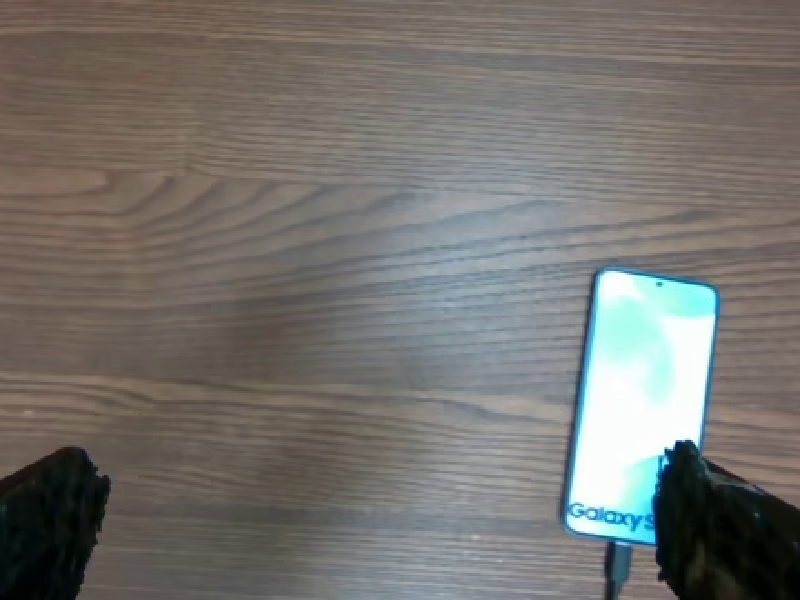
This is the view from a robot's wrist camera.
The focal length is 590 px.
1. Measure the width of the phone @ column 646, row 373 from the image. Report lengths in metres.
Around 0.076 metres.
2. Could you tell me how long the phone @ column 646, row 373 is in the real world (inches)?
Around 6.2 inches.
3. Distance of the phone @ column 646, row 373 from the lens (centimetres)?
Around 35.0 centimetres.
